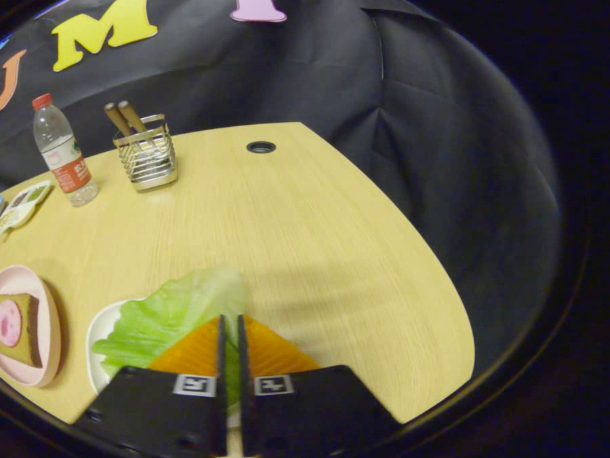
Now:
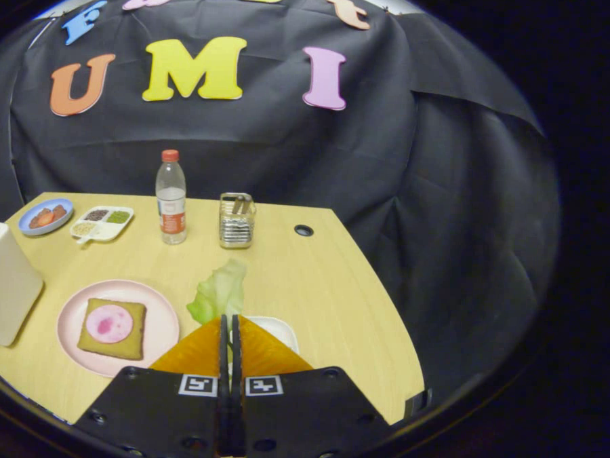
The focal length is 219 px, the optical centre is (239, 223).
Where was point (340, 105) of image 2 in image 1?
[280, 17]
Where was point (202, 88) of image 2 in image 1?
[112, 38]
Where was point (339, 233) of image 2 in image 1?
[316, 144]
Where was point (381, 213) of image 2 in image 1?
[367, 126]
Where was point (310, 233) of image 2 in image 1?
[271, 148]
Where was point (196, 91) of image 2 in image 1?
[107, 43]
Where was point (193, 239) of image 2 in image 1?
[106, 192]
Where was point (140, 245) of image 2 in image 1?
[49, 218]
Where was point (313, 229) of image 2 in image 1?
[275, 143]
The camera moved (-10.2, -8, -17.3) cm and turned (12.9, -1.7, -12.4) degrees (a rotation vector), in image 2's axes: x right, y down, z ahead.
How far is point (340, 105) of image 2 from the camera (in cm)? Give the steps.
Match in image 1: (280, 17)
Lens distortion: too large to triangulate
Depth by eye ≈ 61.9 cm
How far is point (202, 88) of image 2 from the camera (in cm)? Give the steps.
Match in image 1: (112, 38)
Lens distortion: too large to triangulate
Depth by eye ≈ 60.5 cm
